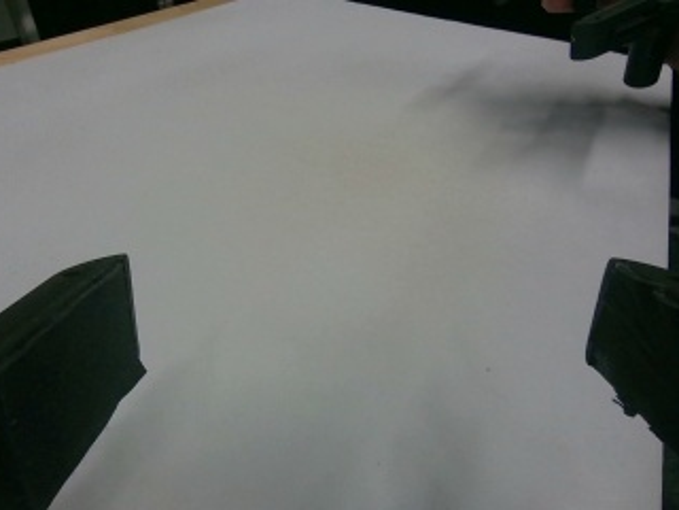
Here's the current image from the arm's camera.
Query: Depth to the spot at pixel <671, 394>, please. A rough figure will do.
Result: That's 0.07 metres.
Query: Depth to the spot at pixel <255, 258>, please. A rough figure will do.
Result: That's 0.22 metres.
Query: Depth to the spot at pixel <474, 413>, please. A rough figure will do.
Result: That's 0.17 metres.
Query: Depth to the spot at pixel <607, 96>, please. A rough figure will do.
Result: That's 0.41 metres.
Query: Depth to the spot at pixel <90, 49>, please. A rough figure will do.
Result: That's 0.42 metres.
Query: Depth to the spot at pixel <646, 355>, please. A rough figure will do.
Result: That's 0.08 metres.
